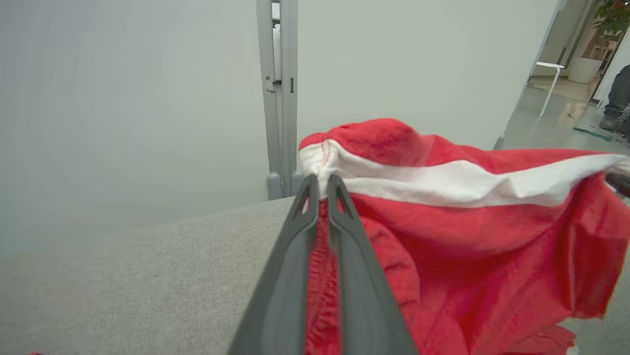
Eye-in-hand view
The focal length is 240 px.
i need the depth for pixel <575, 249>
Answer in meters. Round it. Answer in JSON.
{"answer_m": 0.17}

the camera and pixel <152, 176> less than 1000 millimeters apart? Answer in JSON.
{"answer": true}

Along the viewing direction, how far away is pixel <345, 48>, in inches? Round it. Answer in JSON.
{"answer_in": 22}

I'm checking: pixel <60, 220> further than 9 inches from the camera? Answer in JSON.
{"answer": true}

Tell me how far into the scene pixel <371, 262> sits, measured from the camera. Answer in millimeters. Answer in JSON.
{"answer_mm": 64}

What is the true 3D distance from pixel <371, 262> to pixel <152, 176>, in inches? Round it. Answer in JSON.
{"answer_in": 25}

